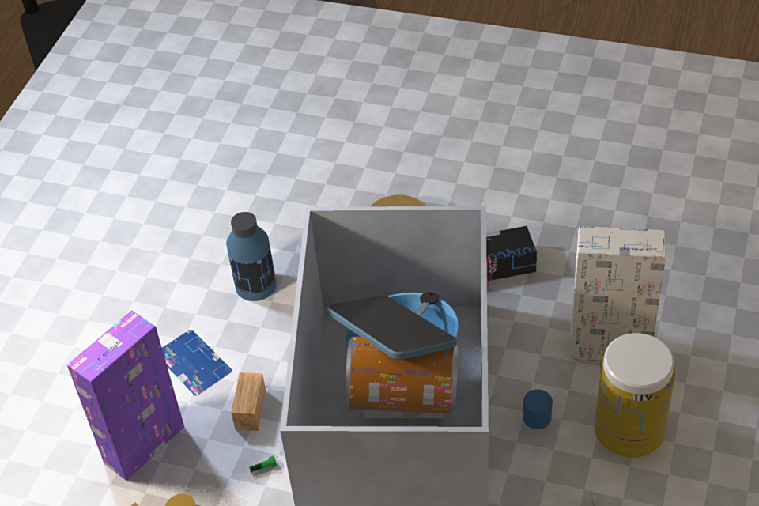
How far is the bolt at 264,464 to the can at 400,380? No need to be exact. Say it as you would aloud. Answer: twenty-two centimetres
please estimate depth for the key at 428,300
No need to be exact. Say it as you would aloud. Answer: one hundred forty-seven centimetres
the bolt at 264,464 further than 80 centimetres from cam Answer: yep
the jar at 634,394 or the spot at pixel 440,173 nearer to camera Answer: the jar at 634,394
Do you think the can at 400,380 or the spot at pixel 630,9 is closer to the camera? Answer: the can at 400,380
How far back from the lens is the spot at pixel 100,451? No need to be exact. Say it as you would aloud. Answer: one hundred forty-six centimetres
